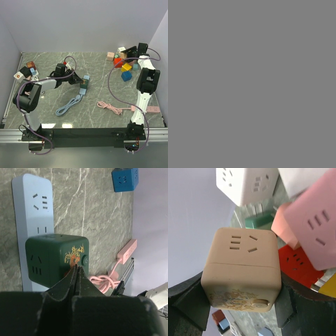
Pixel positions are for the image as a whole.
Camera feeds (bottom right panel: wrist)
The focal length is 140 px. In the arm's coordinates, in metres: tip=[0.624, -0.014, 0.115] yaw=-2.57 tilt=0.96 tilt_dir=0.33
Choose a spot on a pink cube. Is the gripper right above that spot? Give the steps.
Pink cube: pixel (322, 234)
Going straight down, the gripper lands at: (279, 250)
Offset right in the image ≈ 0.052 m
Offset up in the image ≈ 0.056 m
Image right, in the arm's axes = (cos(yaw), sin(yaw)) = (cos(-2.57), sin(-2.57)) = (-0.841, -0.541)
Image up, in the arm's axes = (-sin(yaw), cos(yaw)) = (0.541, -0.841)
Move = offset right × image right + offset up × image up = 0.052 × (-0.841, -0.541) + 0.056 × (0.541, -0.841) = (-0.013, -0.075) m
Target = tip + move = (0.624, -0.014) + (-0.013, -0.075) = (0.611, -0.089) m
Distance to move = √((-0.013)² + (-0.075)²) = 0.076 m
Lined up (within 0.02 m)? 0.076 ≥ 0.02, so no
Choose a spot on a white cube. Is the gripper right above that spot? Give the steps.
White cube: pixel (245, 183)
Going straight down, the gripper lands at: (279, 250)
Offset right in the image ≈ -0.045 m
Offset up in the image ≈ 0.072 m
Image right, in the arm's axes = (cos(yaw), sin(yaw)) = (cos(-2.57), sin(-2.57)) = (-0.841, -0.541)
Image up, in the arm's axes = (-sin(yaw), cos(yaw)) = (0.541, -0.841)
Move = offset right × image right + offset up × image up = -0.045 × (-0.841, -0.541) + 0.072 × (0.541, -0.841) = (0.077, -0.036) m
Target = tip + move = (0.624, -0.014) + (0.077, -0.036) = (0.701, -0.050) m
Distance to move = √(0.077² + (-0.036)²) = 0.085 m
Lined up (within 0.02 m)? 0.085 ≥ 0.02, so no
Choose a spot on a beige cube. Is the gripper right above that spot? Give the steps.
Beige cube: pixel (240, 269)
Going straight down, the gripper lands at: (279, 250)
Offset right in the image ≈ 0.029 m (measured parallel to the ground, though from here the point appears left of the landing spot)
Offset up in the image ≈ 0.035 m (measured parallel to the ground, though from here the point appears below the landing spot)
Image right, in the arm's axes = (cos(yaw), sin(yaw)) = (cos(-2.57), sin(-2.57)) = (-0.841, -0.541)
Image up, in the arm's axes = (-sin(yaw), cos(yaw)) = (0.541, -0.841)
Move = offset right × image right + offset up × image up = 0.029 × (-0.841, -0.541) + 0.035 × (0.541, -0.841) = (-0.005, -0.045) m
Target = tip + move = (0.624, -0.014) + (-0.005, -0.045) = (0.619, -0.059) m
Distance to move = √((-0.005)² + (-0.045)²) = 0.045 m
Lined up (within 0.02 m)? 0.045 ≥ 0.02, so no
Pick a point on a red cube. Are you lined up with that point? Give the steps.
Red cube: pixel (296, 262)
Going straight down, the gripper lands at: (279, 250)
Offset right in the image ≈ 0.023 m
Offset up in the image ≈ -0.009 m
Image right, in the arm's axes = (cos(yaw), sin(yaw)) = (cos(-2.57), sin(-2.57)) = (-0.841, -0.541)
Image up, in the arm's axes = (-sin(yaw), cos(yaw)) = (0.541, -0.841)
Move = offset right × image right + offset up × image up = 0.023 × (-0.841, -0.541) + (-0.009) × (0.541, -0.841) = (-0.024, -0.005) m
Target = tip + move = (0.624, -0.014) + (-0.024, -0.005) = (0.600, -0.019) m
Distance to move = √((-0.024)² + (-0.005)²) = 0.025 m
Lined up (within 0.02 m)? 0.025 ≥ 0.02, so no
